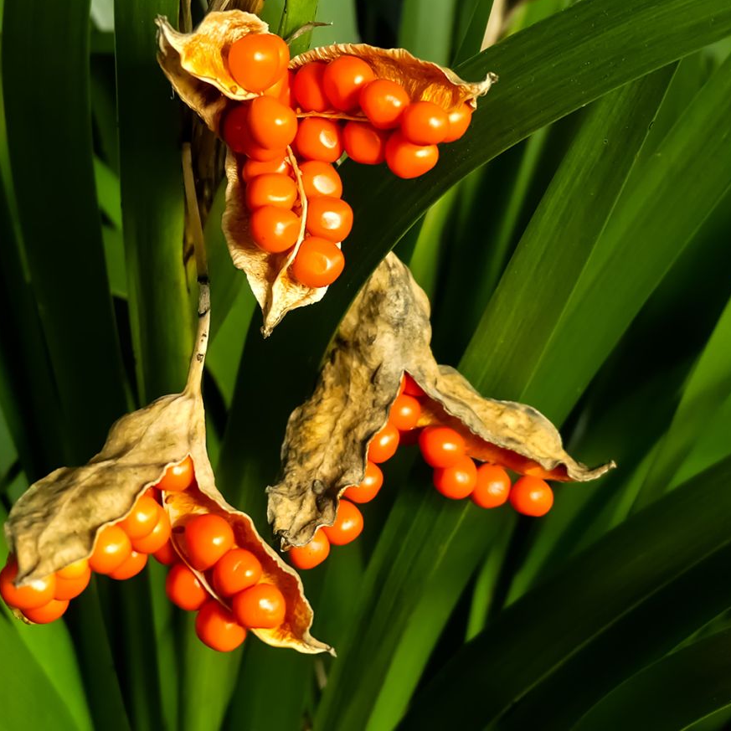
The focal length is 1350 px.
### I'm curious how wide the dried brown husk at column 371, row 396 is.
Close to 37mm.

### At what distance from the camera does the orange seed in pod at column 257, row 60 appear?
Approximately 162mm.

